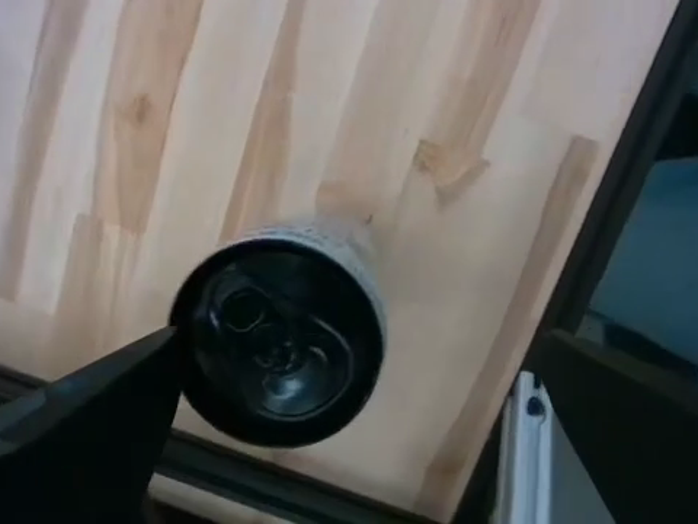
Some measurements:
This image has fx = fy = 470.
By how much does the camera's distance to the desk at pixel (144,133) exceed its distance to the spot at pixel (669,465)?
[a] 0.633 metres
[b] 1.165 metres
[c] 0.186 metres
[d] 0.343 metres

c

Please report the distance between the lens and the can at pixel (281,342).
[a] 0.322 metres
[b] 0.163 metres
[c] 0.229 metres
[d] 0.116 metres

d

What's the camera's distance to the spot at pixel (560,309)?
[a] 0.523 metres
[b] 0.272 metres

b

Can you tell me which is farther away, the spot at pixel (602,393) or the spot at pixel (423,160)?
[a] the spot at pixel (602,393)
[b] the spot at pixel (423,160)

b

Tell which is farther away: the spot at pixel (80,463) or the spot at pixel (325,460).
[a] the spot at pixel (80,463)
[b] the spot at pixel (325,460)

b

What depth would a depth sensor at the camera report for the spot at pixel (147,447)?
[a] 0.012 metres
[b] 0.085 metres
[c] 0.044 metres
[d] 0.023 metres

b

